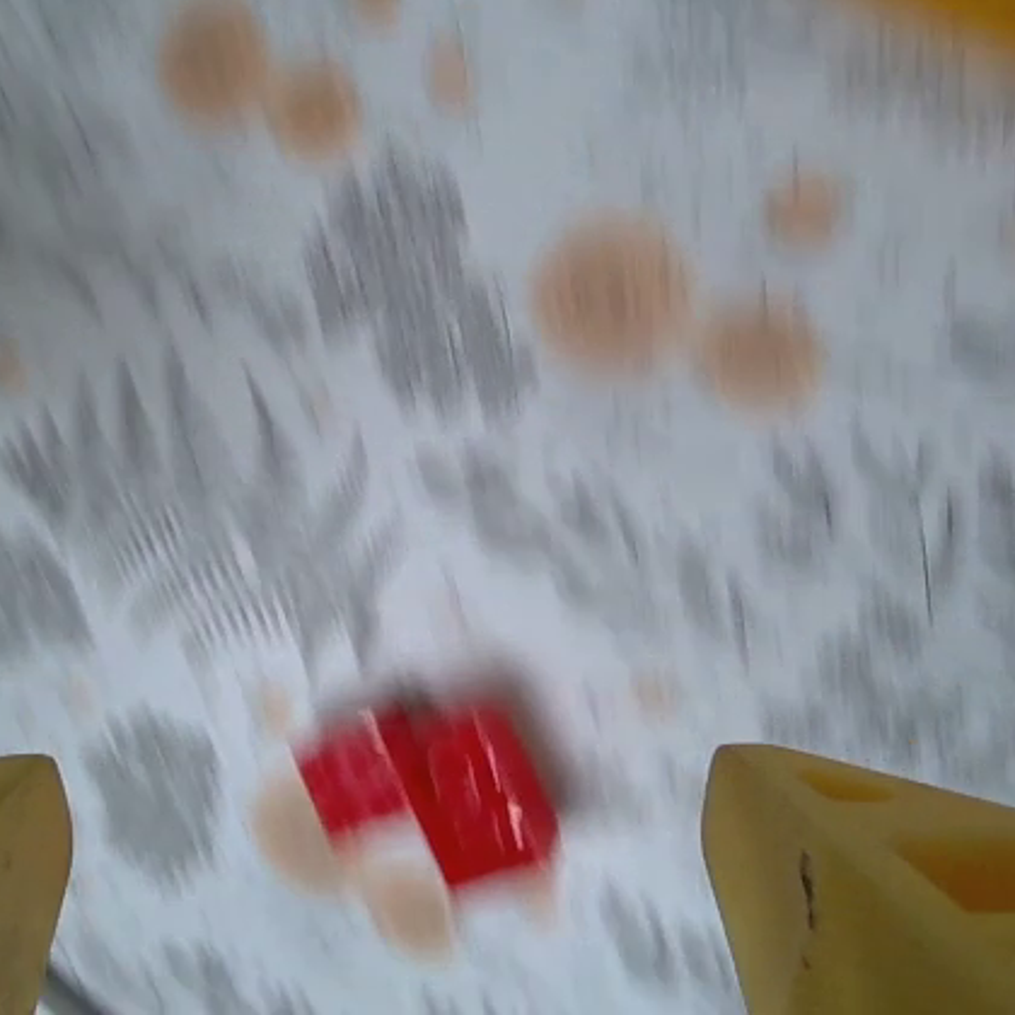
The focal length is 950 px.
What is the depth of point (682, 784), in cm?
26.3
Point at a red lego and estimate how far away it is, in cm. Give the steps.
Pixel: (450, 767)
Edge pixels: (399, 706), (459, 887)
Apparent size = √((459 - 399)² + (887 - 706)²) = 191 px
Physical size ≈ 5.4 cm
Distance from the camera = focal length · physical size / apparent size = 950 · 5.4 / 191 = 26.9 cm
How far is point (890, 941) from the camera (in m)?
0.062
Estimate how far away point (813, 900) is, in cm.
7.3
